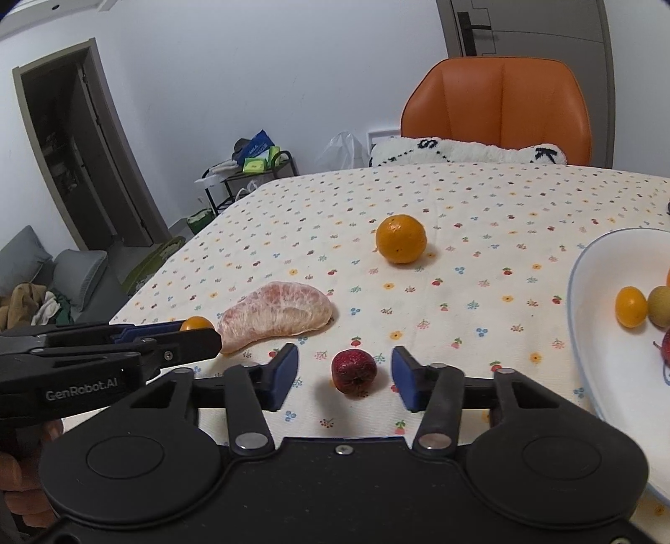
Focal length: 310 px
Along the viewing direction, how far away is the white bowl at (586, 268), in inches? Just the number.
5.7

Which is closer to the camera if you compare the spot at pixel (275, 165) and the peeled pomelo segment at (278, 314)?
peeled pomelo segment at (278, 314)

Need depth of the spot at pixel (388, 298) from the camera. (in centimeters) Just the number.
22.1

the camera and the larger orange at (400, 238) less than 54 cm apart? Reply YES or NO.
YES.

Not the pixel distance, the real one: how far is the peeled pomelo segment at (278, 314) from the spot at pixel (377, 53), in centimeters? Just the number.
159.0

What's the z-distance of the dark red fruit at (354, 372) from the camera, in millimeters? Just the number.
157

